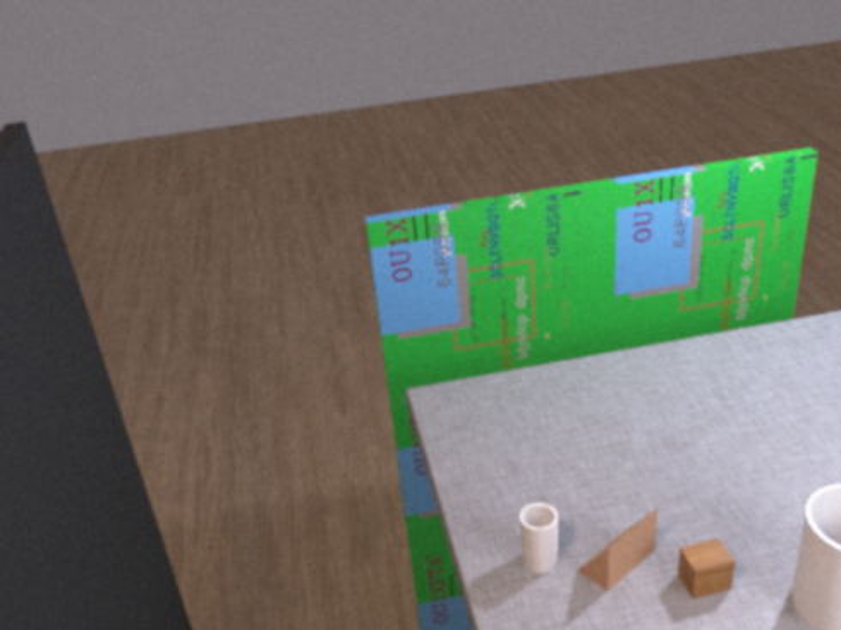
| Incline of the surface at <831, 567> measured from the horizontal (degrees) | 90 deg |
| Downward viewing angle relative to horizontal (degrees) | 31 deg |
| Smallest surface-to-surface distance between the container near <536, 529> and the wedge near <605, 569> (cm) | 2 centimetres |
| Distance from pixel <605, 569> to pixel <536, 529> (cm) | 7 centimetres |
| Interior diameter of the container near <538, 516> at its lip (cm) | 3 centimetres |
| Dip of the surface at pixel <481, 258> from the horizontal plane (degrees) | 90 deg |
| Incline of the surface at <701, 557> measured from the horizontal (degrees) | 1 deg |
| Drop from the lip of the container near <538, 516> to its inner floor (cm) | 5 centimetres |
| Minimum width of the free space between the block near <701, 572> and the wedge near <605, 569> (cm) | 4 centimetres |
